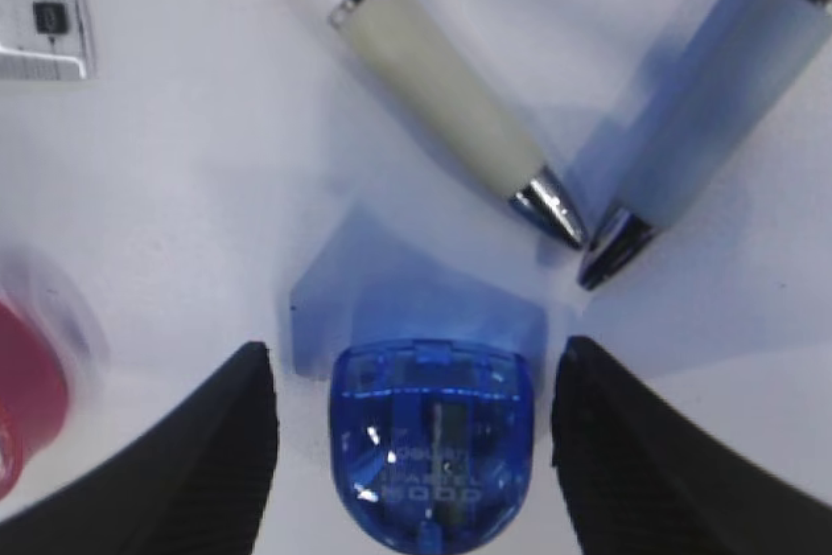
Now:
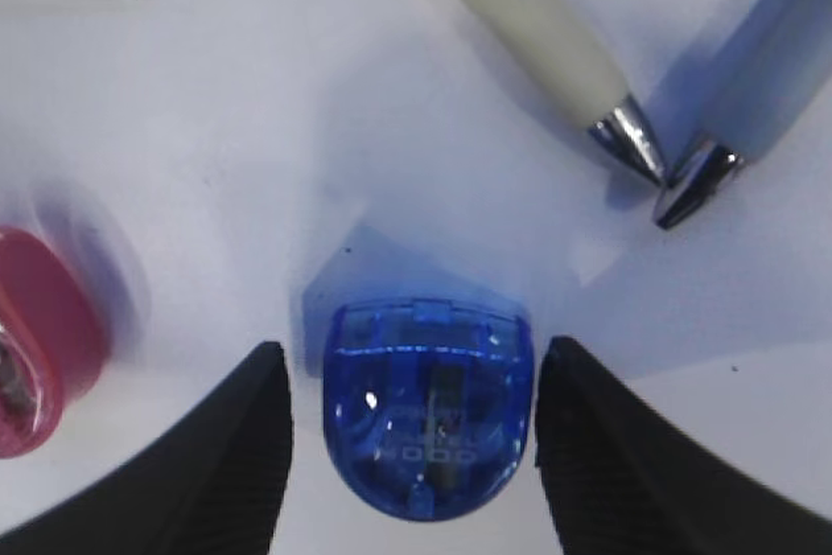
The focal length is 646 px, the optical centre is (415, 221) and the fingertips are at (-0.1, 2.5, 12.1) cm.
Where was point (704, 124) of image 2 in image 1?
[619, 194]
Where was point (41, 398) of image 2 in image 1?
[1, 454]
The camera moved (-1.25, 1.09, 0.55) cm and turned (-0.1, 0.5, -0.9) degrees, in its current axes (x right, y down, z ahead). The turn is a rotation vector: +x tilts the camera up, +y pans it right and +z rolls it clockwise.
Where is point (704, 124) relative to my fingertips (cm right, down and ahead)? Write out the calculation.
Match in image 1: (619, 194)
Lens distortion: small
Without the rotation = (619, 194) rotated by (0.1, -0.5, 0.9) degrees = (613, 196)
Shift in x = 613 - 704 = -91 px
Pixels from centre = 613 - 415 = 198 px
Depth = (focal length * move right - pixels from centre * move ahead) / shift = (646 * (-1.25) - 198 * 0.55) / (-91) = (-807.5 - 108.9) / (-91) = -916.4 / (-91) = 10.1 cm
Right of the camera = (x - centre x) * depth / focal length = (704 - 415) * 10.1 / 646 = 4.5 cm
Down from the camera = (y - centre y) * depth / focal length = (124 - 221) * 10.1 / 646 = -1.5 cm
Offset = (right, down, depth) - fingertips = (4.5, -1.5, 10.1) - (-0.1, 2.5, 12.1) = (4.6, -4.0, -2.0) cm
Between the fingers? no
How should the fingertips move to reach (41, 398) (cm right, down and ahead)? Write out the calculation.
Match in image 1: (1, 454)
Lens distortion: small
Without the rotation = (1, 454) rotated by (0.1, -0.5, 0.9) degrees = (-10, 447)
Shift in x = -10 - 41 = -51 px
Pixels from centre = -10 - 415 = -425 px
Depth = (focal length * move right - pixels from centre * move ahead) / shift = (646 * (-1.25) - (-425) * 0.55) / (-51) = (-807.5 - (-233.75)) / (-51) = -573.75 / (-51) = 11.2 cm
Right of the camera = (x - centre x) * depth / focal length = (41 - 415) * 11.2 / 646 = -6.5 cm
Down from the camera = (y - centre y) * depth / focal length = (398 - 221) * 11.2 / 646 = 3.1 cm
Offset = (right, down, depth) - fingertips = (-6.5, 3.1, 11.2) - (-0.1, 2.5, 12.1) = (-6.4, 0.6, -0.9) cm
Between the fingers? no
